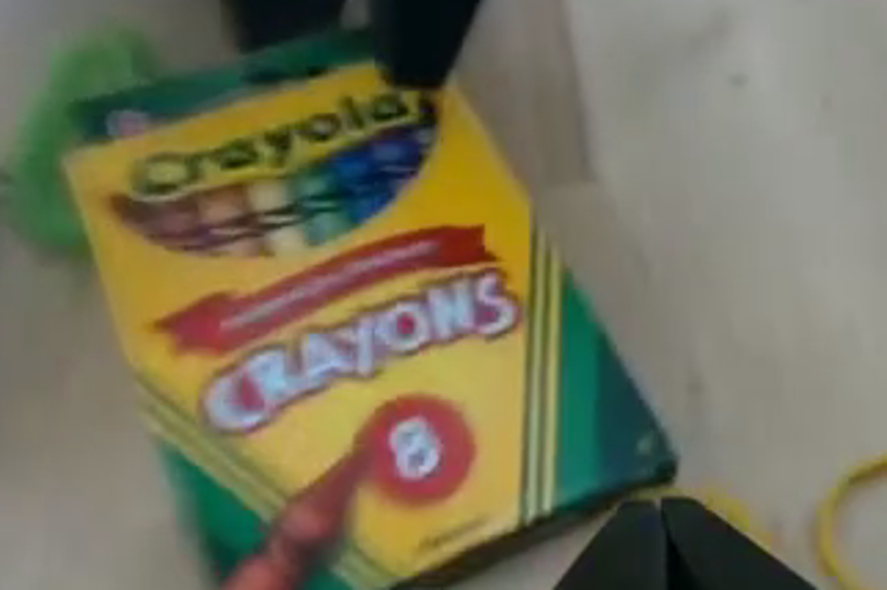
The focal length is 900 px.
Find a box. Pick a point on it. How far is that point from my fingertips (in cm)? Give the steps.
Where the fingertips would meet: pixel (663, 532), depth ≈ 11.0 cm
Box: pixel (398, 412), depth ≈ 13.8 cm
Forward = object depth - fingertip depth = 13.8 - 11.0 = 2.8 cm
Right of the fingertips ≈ -3.8 cm
Down from the fingertips ≈ -1.4 cm
Total distance = √(forward² + right² + down²) = √(2.8² + (-3.8)² + (-1.4)²) = 4.9 cm
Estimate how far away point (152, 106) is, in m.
0.164
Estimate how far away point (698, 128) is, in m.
0.188
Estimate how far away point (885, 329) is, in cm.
16.1
